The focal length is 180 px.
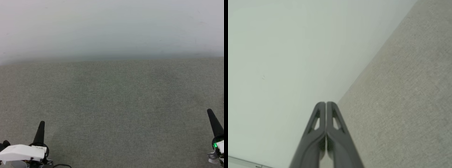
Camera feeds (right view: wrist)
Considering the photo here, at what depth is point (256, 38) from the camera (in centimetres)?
60.2

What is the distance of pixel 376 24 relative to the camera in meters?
0.59

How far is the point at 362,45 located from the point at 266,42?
339mm

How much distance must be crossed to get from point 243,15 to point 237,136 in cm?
64.3

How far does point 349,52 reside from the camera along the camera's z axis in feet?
2.09

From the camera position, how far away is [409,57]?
0.30 meters

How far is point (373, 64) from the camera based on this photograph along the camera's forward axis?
422 millimetres

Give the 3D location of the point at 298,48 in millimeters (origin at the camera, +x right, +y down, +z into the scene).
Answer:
(-151, -128, 626)

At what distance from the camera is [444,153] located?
18.0 centimetres

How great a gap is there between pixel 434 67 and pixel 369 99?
0.463 ft

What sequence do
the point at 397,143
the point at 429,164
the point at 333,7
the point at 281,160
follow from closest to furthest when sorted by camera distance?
the point at 429,164 → the point at 397,143 → the point at 333,7 → the point at 281,160

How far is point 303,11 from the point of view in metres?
0.56

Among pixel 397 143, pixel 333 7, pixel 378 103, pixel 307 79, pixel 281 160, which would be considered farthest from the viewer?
pixel 281 160

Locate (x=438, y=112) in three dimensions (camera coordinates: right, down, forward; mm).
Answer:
(112, 32, 207)

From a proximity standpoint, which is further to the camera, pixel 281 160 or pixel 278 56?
pixel 281 160

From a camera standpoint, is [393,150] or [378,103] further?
[378,103]

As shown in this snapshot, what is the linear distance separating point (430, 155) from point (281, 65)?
1.934 ft

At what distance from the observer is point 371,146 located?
0.28 metres

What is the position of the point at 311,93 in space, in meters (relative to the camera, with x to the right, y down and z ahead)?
(-0.121, 0.037, 0.729)

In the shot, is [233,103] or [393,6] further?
[233,103]

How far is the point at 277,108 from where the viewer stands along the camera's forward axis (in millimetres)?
772

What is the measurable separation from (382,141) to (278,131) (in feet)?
2.36

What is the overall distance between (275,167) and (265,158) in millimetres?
109
